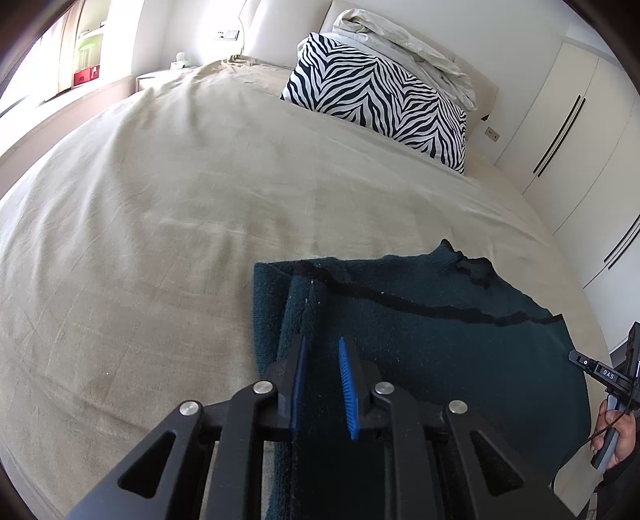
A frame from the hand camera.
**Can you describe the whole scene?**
This is a bedroom seen through a wide-angle camera, with a large bed covered in beige fabric and a zebra-patterned pillow near the headboard. A dark teal cloth lies folded on the near part of the bed, in front of a black gripper, and a hand holding another black device shows at the right edge. White cabinets with dark handles stand on the right, and a bright window area is on the left.

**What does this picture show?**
A black gripper is held over a folded dark teal cloth on a bed with a beige sheet.

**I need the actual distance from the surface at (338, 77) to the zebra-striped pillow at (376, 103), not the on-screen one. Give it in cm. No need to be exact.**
About 13 centimeters.

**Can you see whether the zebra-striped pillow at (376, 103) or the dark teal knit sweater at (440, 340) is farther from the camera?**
The zebra-striped pillow.

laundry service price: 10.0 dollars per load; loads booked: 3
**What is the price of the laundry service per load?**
10.0 dollars

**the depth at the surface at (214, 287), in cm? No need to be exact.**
About 15 centimeters.

